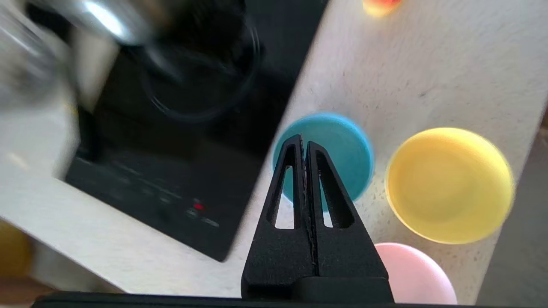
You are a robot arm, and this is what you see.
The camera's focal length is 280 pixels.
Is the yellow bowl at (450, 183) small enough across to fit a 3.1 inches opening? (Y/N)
N
